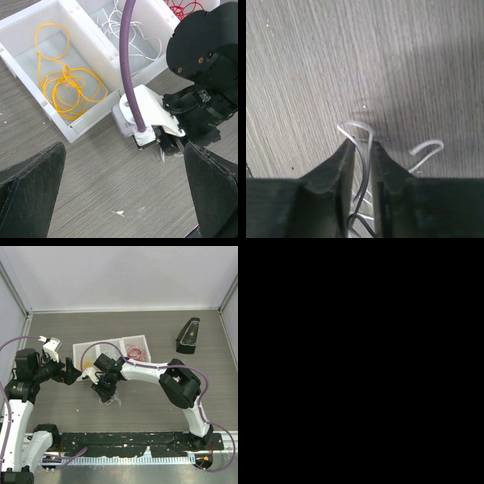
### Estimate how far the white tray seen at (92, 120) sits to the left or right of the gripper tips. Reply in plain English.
Should be 5.6 cm left.

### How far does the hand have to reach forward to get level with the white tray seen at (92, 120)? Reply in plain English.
The white tray seen at (92, 120) is 12.5 cm ahead.

